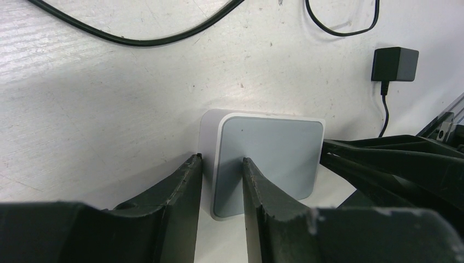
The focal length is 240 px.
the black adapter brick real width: 3.4cm
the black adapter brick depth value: 24.4cm
